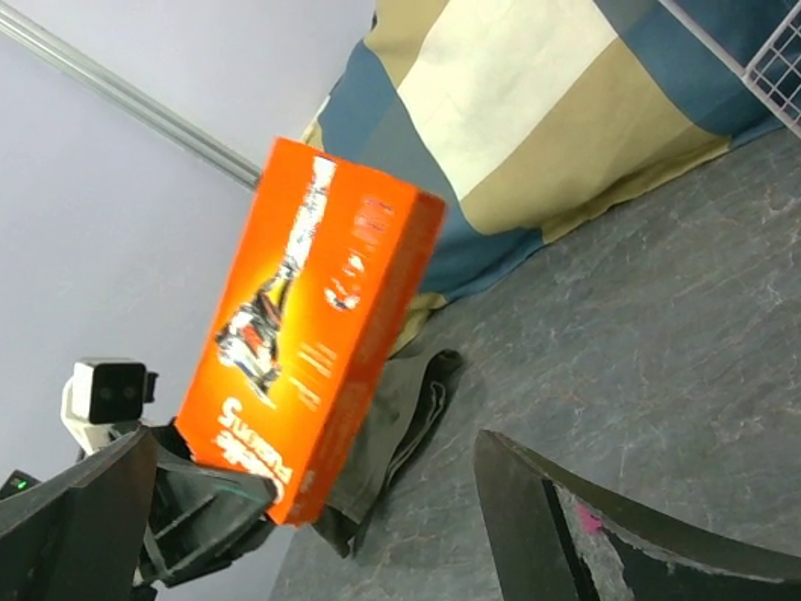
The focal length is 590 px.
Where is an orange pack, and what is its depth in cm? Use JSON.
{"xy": [339, 235], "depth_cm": 27.3}
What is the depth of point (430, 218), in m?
0.257
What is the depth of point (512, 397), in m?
0.529
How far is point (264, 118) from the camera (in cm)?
91.7
